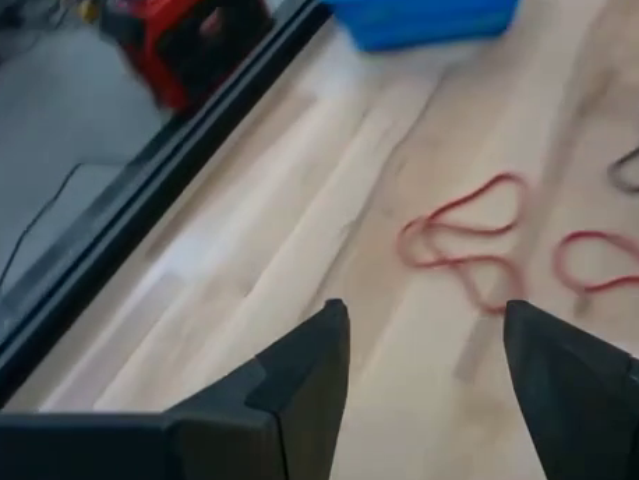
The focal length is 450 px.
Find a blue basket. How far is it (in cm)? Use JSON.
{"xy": [394, 14], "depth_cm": 33.5}
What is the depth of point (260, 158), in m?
0.332
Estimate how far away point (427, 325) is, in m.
0.252
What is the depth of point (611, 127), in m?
0.299
